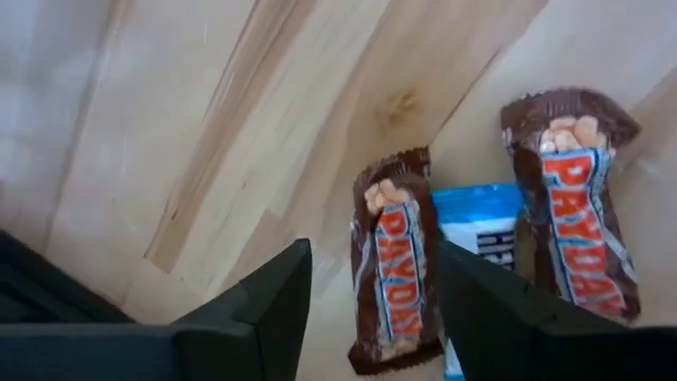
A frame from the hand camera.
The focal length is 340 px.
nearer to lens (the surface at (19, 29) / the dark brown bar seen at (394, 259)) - the dark brown bar seen at (394, 259)
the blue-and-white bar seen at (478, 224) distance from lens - 5 in
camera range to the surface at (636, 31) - 4 in
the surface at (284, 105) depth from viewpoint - 5 in
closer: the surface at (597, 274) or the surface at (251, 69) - the surface at (597, 274)
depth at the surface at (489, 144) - 5 in
